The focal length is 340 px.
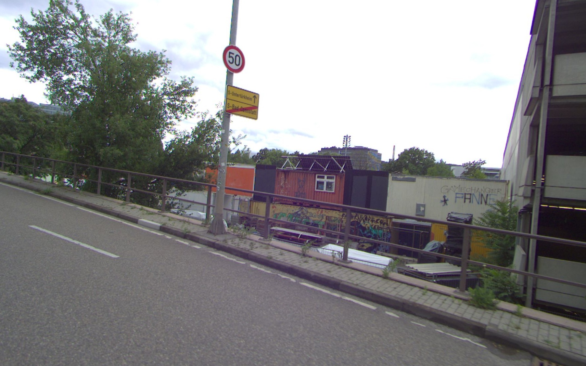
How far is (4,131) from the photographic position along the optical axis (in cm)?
2892

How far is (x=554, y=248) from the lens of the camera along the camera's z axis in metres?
19.1

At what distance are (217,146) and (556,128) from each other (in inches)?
547

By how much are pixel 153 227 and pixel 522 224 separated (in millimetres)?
12475

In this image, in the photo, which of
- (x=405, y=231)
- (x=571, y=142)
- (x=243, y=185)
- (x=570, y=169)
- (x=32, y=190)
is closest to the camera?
(x=570, y=169)

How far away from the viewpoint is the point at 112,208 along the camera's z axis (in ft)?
32.8

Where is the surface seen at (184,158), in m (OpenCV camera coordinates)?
(-5.33, -1.13, 16.66)

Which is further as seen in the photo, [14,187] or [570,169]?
[14,187]

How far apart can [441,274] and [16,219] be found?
12.3 metres

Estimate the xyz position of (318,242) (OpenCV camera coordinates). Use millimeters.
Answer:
(1159, 2609, 15297)

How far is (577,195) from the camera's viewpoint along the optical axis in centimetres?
937

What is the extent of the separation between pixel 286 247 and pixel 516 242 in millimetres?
9175

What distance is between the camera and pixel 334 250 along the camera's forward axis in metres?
14.1

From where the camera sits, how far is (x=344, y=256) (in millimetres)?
14100

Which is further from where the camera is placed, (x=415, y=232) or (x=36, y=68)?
(x=415, y=232)

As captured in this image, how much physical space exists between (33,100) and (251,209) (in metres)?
19.6

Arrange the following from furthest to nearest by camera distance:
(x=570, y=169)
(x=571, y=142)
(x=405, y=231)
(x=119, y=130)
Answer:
(x=405, y=231) > (x=571, y=142) > (x=119, y=130) > (x=570, y=169)

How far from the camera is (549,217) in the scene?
39.5m

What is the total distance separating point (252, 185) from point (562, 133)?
20965 mm

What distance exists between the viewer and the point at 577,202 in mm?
9505

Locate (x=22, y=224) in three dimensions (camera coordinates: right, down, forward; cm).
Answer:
(-563, 83, 707)

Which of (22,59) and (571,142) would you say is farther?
(571,142)

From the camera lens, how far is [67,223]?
7.83 metres
